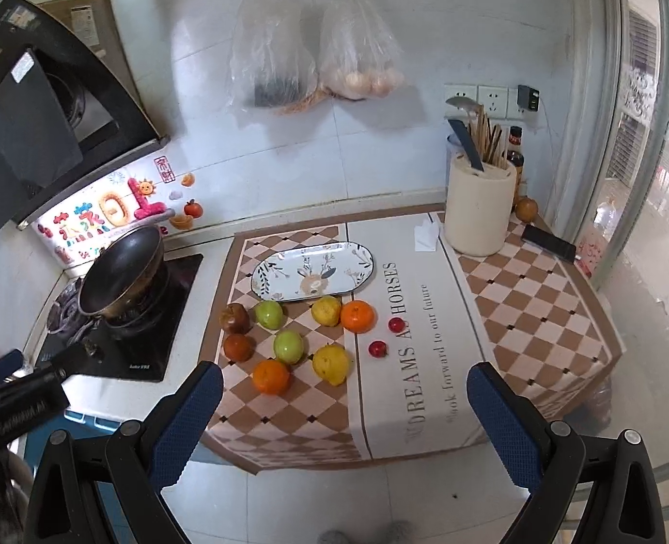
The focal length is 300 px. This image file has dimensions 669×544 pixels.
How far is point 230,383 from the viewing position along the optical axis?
1.730 feet

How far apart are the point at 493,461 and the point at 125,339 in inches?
53.93

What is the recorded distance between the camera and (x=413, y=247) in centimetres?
70.2

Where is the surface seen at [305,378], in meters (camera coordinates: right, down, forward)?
(-0.053, 0.192, 0.515)

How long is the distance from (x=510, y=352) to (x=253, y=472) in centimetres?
69.9

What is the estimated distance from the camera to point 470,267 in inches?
24.69

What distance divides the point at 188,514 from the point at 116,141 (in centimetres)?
146.2

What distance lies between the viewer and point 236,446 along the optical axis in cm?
50.6

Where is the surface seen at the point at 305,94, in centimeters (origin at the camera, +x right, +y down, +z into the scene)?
(-6.2, -36.5, 53.9)

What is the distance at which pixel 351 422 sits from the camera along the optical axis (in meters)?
0.45

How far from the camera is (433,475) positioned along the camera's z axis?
0.94 metres

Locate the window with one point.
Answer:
(660, 153)

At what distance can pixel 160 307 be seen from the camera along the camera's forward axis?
2.236ft

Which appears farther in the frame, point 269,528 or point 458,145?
point 269,528

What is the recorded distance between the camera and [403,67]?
477 millimetres

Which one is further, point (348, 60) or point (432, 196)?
point (432, 196)

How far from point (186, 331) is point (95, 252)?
0.65 metres
